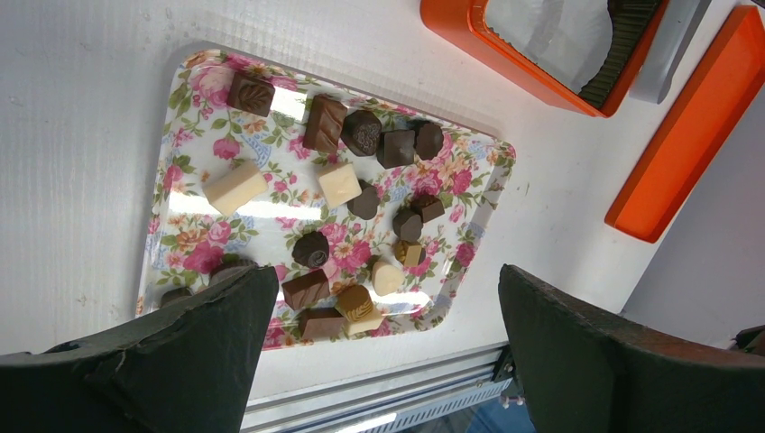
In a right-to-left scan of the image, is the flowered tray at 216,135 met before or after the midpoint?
after

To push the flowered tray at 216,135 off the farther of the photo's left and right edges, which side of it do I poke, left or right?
left

